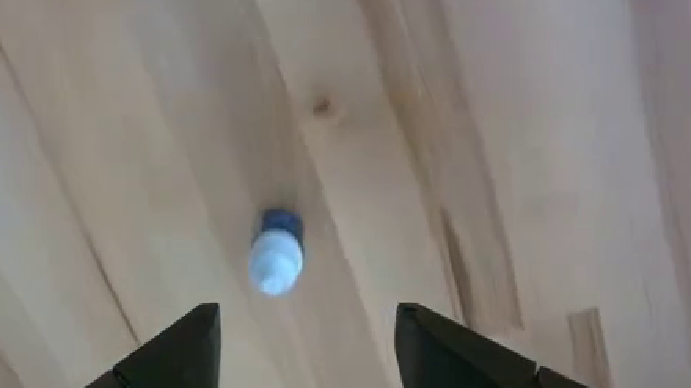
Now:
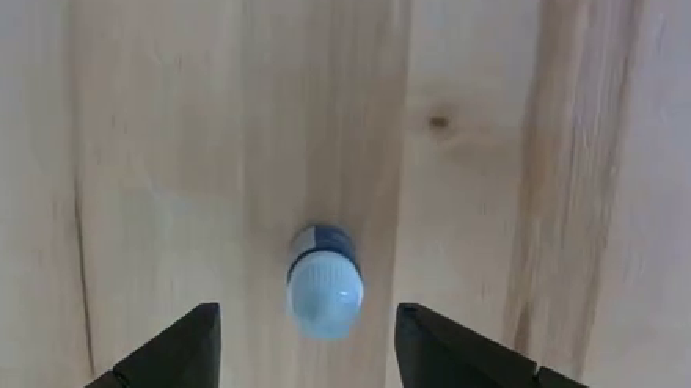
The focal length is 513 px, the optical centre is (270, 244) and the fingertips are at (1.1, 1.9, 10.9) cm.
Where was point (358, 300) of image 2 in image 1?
[302, 259]
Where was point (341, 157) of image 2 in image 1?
[262, 155]
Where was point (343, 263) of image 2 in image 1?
[284, 235]
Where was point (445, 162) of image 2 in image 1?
[339, 136]
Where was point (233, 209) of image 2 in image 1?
[198, 212]
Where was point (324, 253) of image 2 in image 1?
[270, 231]
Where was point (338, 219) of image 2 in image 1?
[278, 199]
